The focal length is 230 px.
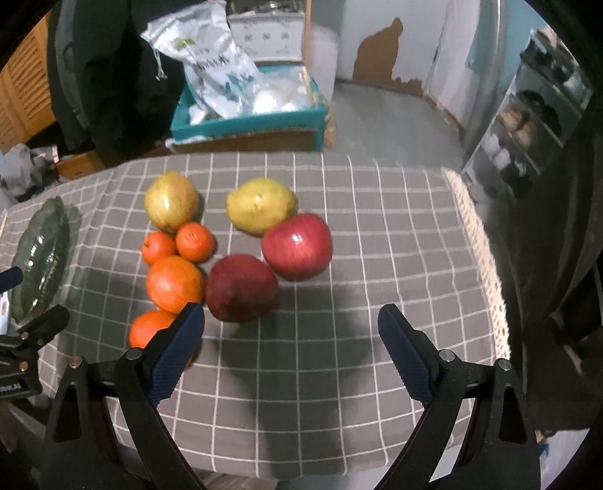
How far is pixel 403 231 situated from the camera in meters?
0.286

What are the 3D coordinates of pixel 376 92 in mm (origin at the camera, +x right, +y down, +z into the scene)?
(570, -1015, 1244)

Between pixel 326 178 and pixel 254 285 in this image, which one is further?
pixel 326 178

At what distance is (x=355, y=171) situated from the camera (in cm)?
31.1

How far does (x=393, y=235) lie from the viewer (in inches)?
11.22

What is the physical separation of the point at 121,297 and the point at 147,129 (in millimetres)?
689

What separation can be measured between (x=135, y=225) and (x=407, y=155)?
3.498 feet

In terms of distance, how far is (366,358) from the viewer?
8.46 inches

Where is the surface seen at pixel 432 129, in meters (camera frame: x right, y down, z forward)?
(0.838, -0.679, 1.072)

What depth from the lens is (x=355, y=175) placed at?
0.310 meters

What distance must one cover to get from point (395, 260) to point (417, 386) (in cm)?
22.4

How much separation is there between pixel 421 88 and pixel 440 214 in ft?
5.448

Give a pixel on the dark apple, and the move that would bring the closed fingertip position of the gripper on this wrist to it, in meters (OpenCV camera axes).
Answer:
(241, 288), offset (-0.043, 0.001, 0.059)

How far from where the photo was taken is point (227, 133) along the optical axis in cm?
44.7

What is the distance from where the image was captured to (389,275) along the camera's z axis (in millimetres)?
261

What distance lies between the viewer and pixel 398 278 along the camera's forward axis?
10.14 inches

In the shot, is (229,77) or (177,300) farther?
(229,77)

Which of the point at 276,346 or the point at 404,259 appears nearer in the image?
the point at 276,346
